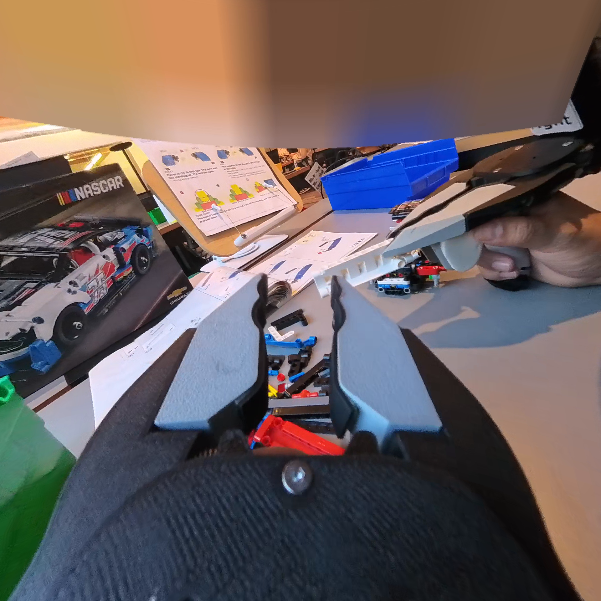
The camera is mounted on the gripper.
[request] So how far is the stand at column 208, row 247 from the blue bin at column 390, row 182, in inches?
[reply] Looks like 17 inches.
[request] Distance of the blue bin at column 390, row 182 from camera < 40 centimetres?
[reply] no
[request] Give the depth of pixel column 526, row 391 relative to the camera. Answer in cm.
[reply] 17 centimetres.
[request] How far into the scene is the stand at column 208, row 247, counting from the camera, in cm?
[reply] I'd estimate 49 centimetres.
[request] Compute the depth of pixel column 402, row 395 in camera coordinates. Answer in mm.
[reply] 70 millimetres.
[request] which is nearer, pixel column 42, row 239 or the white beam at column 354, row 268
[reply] It looks like the white beam at column 354, row 268 is nearer.
